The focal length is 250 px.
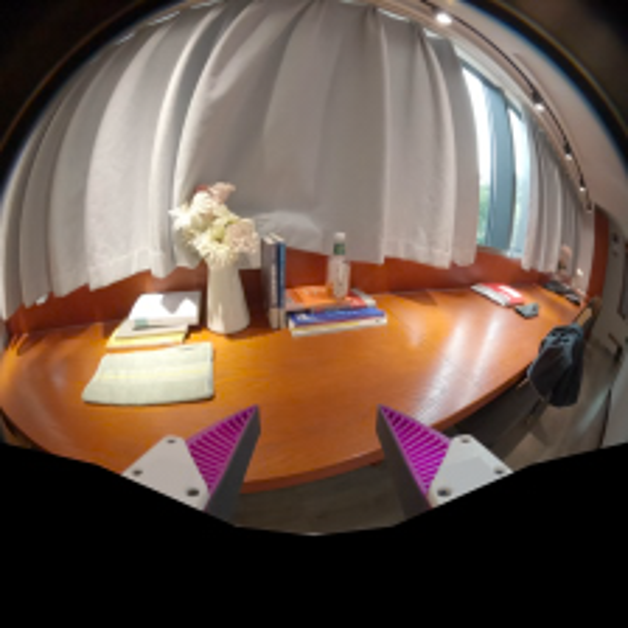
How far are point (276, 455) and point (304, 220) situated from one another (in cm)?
67.8

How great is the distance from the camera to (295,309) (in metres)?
0.712

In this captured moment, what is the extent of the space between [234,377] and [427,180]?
0.867 metres

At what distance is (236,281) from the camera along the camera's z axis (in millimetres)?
635

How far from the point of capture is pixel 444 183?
2.219ft

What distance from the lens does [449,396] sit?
0.445 metres

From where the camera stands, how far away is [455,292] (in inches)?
40.80

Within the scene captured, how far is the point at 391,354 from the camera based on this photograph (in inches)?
23.21

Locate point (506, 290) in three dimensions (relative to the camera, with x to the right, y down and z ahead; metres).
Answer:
(1.071, -0.129, 1.052)

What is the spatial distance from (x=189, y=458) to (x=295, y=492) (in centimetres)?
110.8

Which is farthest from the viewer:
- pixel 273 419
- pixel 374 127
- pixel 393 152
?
pixel 393 152

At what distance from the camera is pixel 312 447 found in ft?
1.155

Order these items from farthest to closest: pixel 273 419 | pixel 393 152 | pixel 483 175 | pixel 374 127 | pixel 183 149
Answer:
pixel 483 175, pixel 393 152, pixel 374 127, pixel 183 149, pixel 273 419

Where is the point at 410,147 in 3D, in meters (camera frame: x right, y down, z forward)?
(0.347, -0.599, 0.682)

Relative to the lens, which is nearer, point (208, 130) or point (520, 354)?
point (208, 130)

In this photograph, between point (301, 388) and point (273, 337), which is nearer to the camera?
point (301, 388)

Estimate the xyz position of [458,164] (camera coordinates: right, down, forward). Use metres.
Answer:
(0.544, -0.565, 0.673)

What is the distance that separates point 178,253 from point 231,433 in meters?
0.596

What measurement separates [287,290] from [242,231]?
0.316m

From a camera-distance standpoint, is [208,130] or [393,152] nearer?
[208,130]

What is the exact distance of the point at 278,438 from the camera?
364 mm

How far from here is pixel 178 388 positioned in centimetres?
43.5

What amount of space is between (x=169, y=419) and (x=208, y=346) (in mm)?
226
